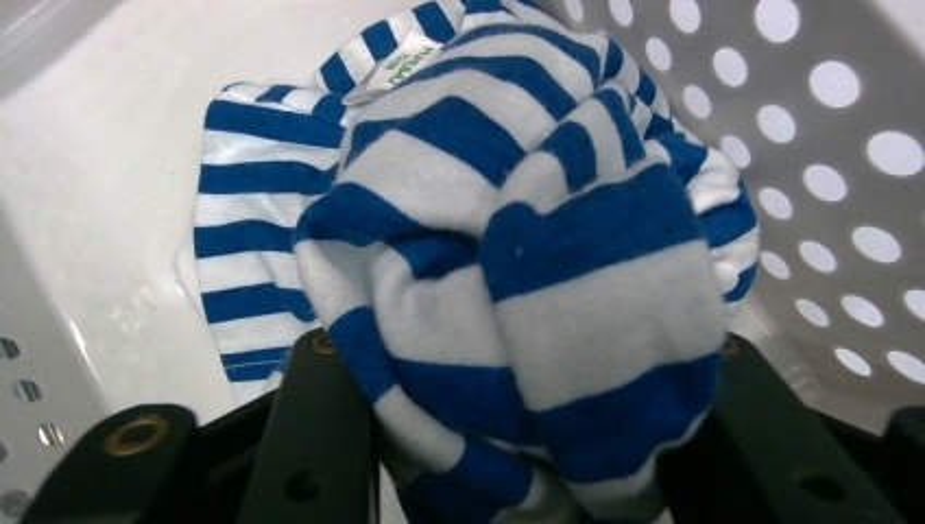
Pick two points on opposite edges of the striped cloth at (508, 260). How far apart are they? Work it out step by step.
Real span: about 14.5 cm
Endpoints: (199, 260), (753, 260)
Span in pixels = 753 - 199 = 554 px
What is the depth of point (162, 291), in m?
0.163
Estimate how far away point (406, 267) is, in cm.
6.7
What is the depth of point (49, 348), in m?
0.155
